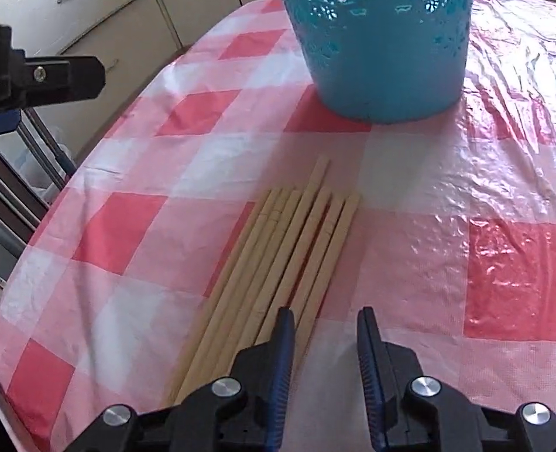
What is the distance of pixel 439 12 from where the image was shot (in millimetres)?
138

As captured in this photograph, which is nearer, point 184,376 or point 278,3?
point 184,376

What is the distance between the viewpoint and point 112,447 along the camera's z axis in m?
0.06

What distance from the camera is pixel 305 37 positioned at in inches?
7.07

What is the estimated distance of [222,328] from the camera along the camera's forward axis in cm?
14.5

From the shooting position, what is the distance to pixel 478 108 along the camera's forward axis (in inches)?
7.26

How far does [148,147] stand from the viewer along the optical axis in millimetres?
256

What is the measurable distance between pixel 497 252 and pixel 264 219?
0.351ft

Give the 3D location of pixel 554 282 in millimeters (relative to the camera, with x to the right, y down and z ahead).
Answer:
(108, 22, 110)

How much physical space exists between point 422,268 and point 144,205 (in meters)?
0.16

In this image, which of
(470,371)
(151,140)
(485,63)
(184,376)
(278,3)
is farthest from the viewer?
(278,3)

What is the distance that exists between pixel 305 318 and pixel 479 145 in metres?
0.13

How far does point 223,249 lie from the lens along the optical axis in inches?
6.80

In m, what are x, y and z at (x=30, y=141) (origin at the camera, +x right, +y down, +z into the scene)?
(-0.447, -0.147, 0.518)

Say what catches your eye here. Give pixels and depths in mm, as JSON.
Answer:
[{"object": "perforated blue plastic basket", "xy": [374, 4], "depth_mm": 136}]

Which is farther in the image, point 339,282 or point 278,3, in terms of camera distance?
point 278,3

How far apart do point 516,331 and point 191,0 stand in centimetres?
152.1

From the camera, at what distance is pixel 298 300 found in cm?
14.2
